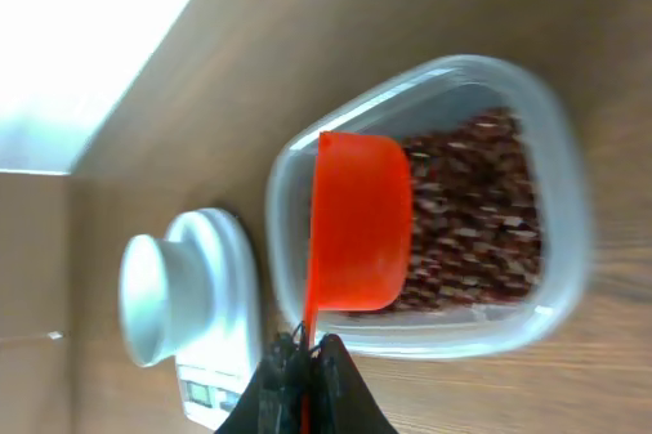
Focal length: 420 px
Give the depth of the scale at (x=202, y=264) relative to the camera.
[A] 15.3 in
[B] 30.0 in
A

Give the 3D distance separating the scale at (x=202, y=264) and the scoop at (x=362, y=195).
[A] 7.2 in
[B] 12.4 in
B

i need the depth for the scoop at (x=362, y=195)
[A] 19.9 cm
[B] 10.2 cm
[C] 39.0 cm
B

